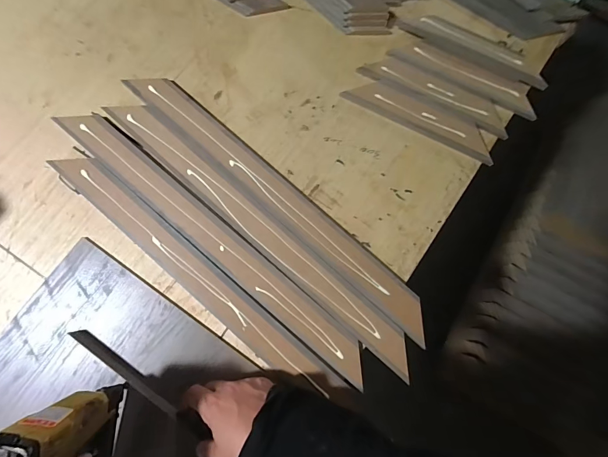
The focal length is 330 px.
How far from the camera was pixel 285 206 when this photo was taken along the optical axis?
0.424 metres

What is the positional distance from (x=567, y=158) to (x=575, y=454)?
973 mm

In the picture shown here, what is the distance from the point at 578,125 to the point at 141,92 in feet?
4.499

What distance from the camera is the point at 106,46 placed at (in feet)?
1.505

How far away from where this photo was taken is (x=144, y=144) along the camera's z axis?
0.432 meters

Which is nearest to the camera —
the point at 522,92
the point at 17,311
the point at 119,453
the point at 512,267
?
the point at 119,453

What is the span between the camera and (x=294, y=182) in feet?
1.444

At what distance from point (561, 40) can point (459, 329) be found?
0.868 metres

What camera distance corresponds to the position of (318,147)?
1.472 feet

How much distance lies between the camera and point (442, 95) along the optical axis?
0.456m

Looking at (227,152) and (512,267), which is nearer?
(227,152)

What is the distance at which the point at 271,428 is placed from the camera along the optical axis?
30.2cm

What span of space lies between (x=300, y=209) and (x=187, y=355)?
227 millimetres

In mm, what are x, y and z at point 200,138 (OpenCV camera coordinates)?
(-138, -120, 434)

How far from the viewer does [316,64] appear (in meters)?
0.466

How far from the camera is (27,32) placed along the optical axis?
1.490 ft

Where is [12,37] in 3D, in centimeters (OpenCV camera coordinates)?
(-40.6, -26.7, 45.4)

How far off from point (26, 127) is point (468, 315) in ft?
3.927

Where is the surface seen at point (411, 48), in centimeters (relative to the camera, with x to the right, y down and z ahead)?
(15.3, -25.7, 46.4)

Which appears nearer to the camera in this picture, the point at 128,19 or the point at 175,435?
the point at 175,435

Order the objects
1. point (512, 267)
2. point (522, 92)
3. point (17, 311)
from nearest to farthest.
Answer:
point (17, 311) < point (522, 92) < point (512, 267)

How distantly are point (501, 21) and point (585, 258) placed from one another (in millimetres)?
938

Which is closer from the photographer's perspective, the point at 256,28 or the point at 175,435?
the point at 175,435
